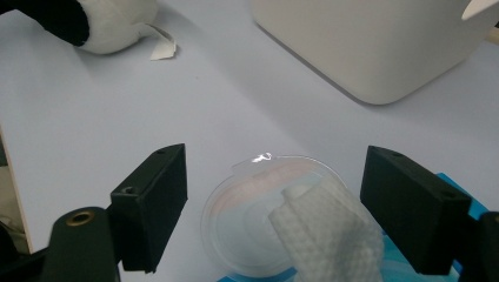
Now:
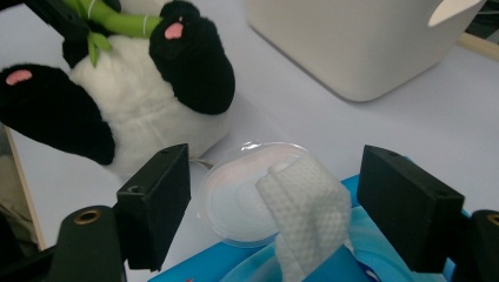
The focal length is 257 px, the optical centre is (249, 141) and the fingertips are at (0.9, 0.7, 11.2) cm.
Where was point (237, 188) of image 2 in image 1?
[245, 211]
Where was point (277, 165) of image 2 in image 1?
[293, 187]
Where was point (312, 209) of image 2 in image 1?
[338, 249]
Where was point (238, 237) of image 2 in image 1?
[248, 273]
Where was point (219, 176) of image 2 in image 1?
[225, 197]
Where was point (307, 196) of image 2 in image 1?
[332, 233]
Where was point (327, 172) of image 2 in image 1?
[353, 197]
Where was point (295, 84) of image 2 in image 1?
[306, 86]
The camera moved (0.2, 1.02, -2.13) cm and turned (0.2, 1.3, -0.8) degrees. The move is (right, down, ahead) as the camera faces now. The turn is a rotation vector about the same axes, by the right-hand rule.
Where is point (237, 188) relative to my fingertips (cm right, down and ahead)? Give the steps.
Match in image 1: (245, 211)
Lens distortion: small
Corrected for the turn = (245, 211) rotated by (-0.2, -1.3, 0.8) degrees = (238, 212)
Parallax in y = 212 - 188 = 24 px
Pixels from centre = 212 - 141 = 71 px
Depth = (focal length * move down - pixels from centre * move ahead) / parallax = (257 * 1.02 - 71 * (-2.13)) / 24 = (262.14 - (-151.23)) / 24 = 413.37 / 24 = 17.2 cm
Right of the camera = (x - centre x) * depth / focal length = (237 - 249) * 17.2 / 257 = -0.8 cm
Down from the camera = (y - centre y) * depth / focal length = (188 - 141) * 17.2 / 257 = 3.1 cm
From the fingertips = (right, down, depth) - fingertips = (-0.8, 3.1, 17.2) - (0.9, 0.7, 11.2) = (-1.7, 2.4, 6.0) cm
Would closing now pinch that exact spot? no
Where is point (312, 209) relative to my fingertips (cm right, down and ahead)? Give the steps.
Match in image 1: (338, 249)
Lens distortion: small
Corrected for the turn = (338, 249) rotated by (-0.2, -1.3, 0.8) degrees = (330, 250)
Parallax in y = 250 - 209 = 41 px
Pixels from centre = 250 - 141 = 109 px
Depth = (focal length * move down - pixels from centre * move ahead) / parallax = (257 * 1.02 - 109 * (-2.13)) / 41 = (262.14 - (-232.17)) / 41 = 494.31 / 41 = 12.1 cm
Right of the camera = (x - centre x) * depth / focal length = (312 - 249) * 12.1 / 257 = 3.0 cm
Down from the camera = (y - centre y) * depth / focal length = (209 - 141) * 12.1 / 257 = 3.2 cm
From the fingertips = (right, down, depth) - fingertips = (3.0, 3.2, 12.1) - (0.9, 0.7, 11.2) = (2.1, 2.5, 0.9) cm
Would closing now pinch that exact spot? no
